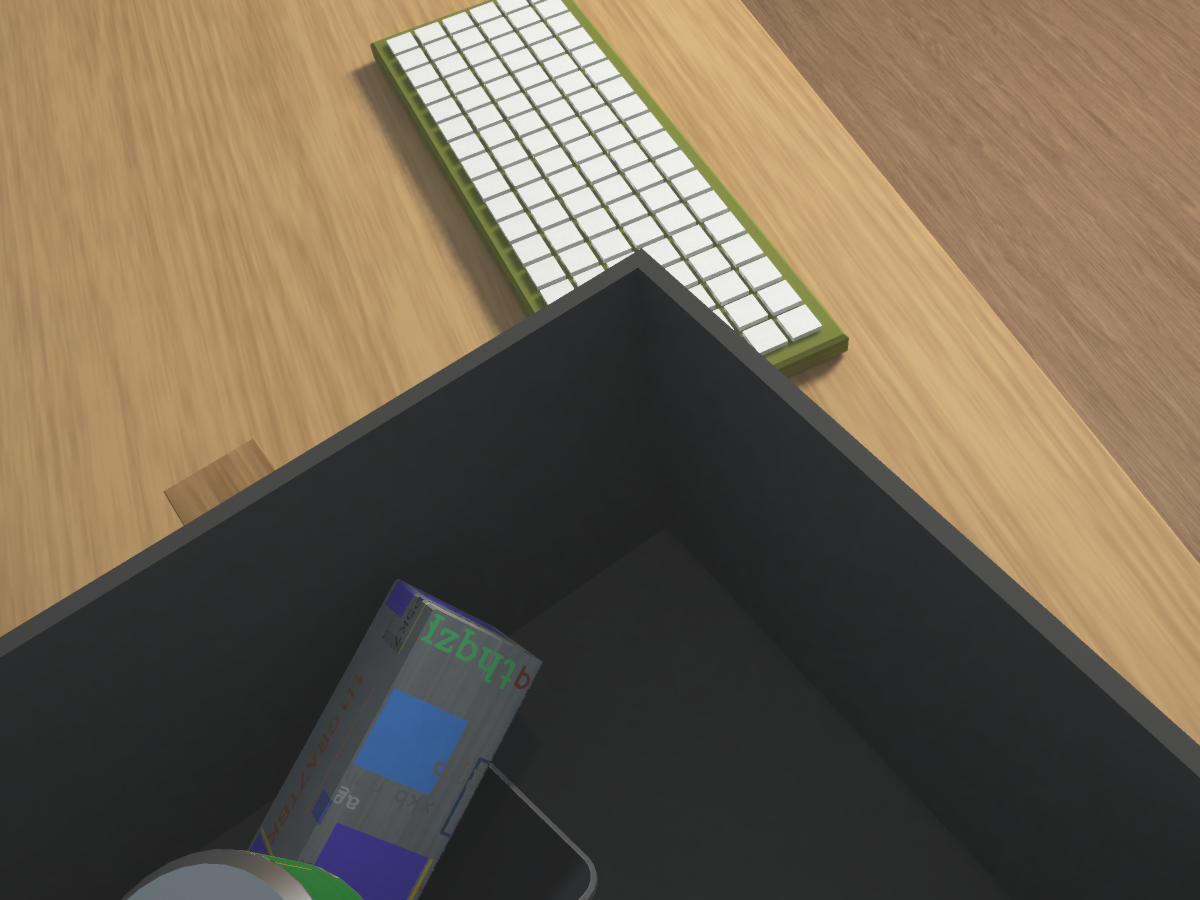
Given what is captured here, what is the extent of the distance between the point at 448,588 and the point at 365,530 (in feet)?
0.21

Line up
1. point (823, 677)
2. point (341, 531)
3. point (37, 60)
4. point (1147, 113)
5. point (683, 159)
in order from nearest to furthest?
point (341, 531) < point (823, 677) < point (683, 159) < point (37, 60) < point (1147, 113)

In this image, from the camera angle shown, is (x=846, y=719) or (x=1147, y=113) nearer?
(x=846, y=719)

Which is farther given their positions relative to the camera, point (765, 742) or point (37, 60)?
point (37, 60)

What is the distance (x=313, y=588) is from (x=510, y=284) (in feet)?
0.86

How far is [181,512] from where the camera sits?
1.648 ft

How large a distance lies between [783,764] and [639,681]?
6.7 cm

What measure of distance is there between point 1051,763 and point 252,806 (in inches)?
11.90

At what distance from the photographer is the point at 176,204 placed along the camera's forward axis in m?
0.69

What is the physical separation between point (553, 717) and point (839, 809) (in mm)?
119

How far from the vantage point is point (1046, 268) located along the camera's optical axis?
5.549ft

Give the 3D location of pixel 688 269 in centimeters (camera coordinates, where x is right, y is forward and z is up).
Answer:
(4.5, 59.2, 9.2)

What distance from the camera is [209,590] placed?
0.36 m

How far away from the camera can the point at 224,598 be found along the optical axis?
1.207 ft

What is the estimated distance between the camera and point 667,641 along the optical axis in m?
0.49

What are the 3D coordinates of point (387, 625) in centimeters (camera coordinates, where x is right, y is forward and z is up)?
(-7.1, 38.7, -5.9)

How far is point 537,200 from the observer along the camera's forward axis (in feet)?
2.08

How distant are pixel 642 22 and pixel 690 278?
0.799 feet

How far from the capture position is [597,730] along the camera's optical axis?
47.0cm

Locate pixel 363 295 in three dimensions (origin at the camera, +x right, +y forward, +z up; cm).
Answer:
(-12.8, 62.9, 8.4)

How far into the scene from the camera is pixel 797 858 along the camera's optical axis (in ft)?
1.42

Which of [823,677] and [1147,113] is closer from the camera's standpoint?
[823,677]

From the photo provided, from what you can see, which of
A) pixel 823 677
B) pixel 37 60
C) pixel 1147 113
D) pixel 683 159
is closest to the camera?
pixel 823 677
